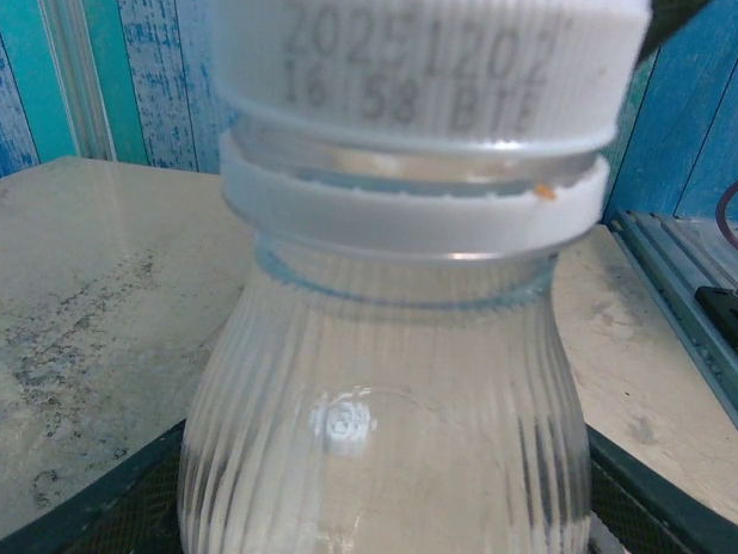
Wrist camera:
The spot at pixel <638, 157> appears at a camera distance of 555 mm.
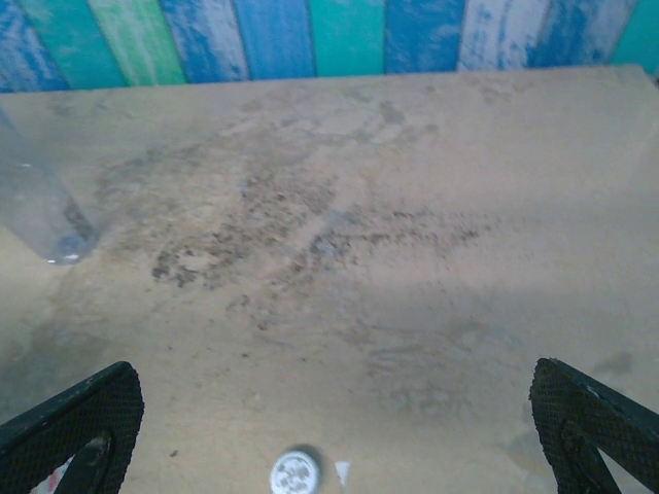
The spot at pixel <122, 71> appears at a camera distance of 583 mm.
